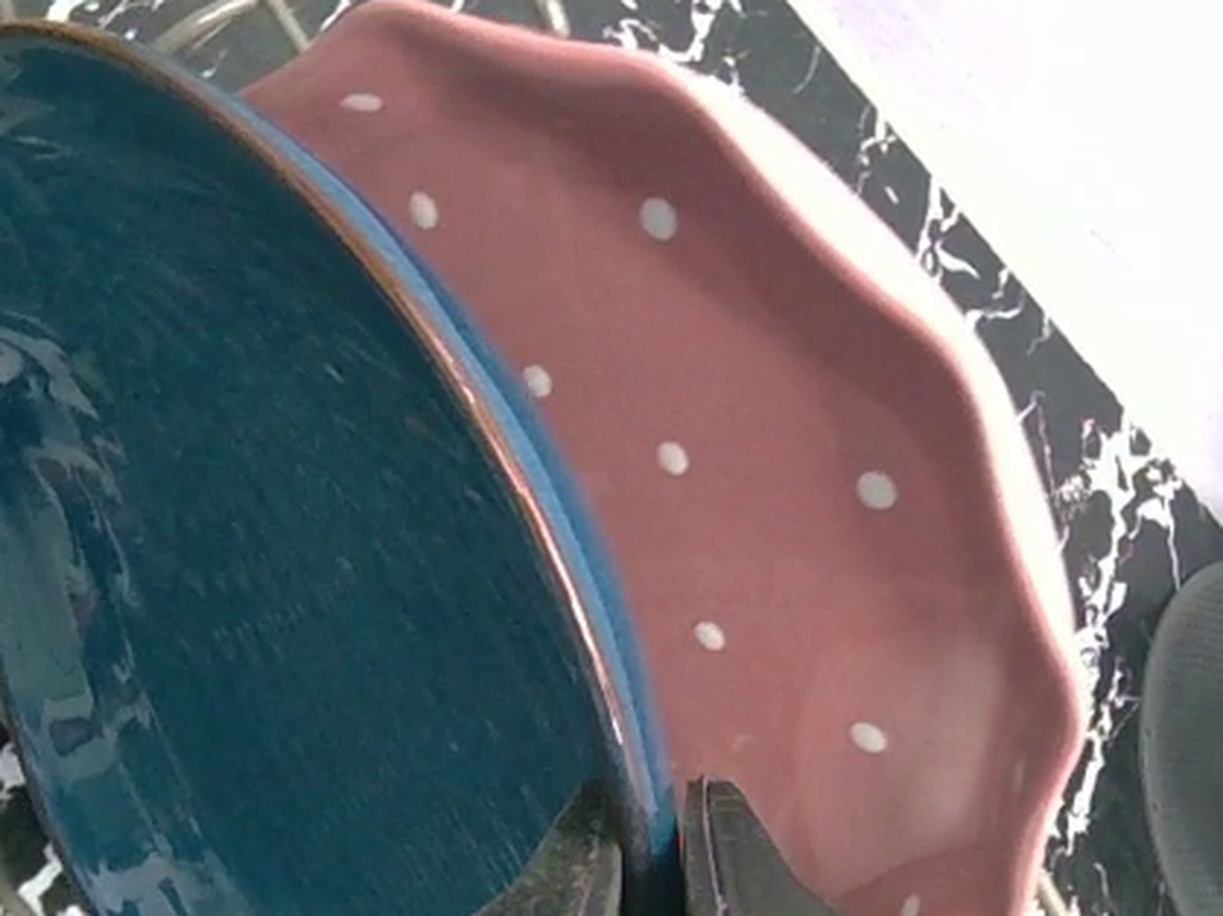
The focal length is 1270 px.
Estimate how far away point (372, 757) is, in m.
0.18
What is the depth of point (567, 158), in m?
0.18
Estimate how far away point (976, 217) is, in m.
0.50
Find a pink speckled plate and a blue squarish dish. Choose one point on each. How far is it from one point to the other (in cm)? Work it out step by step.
Pink speckled plate: at (745, 351), depth ~ 18.7 cm
Blue squarish dish: at (305, 625), depth ~ 18.1 cm
Offset across the image ~ 7.5 cm
Depth offset = 18.7 - 18.1 = 0.6 cm
Straight-line distance = sqrt(offset across the image**2 + depth offset**2) = sqrt(7.5**2 + 0.6**2) = 7.5 cm
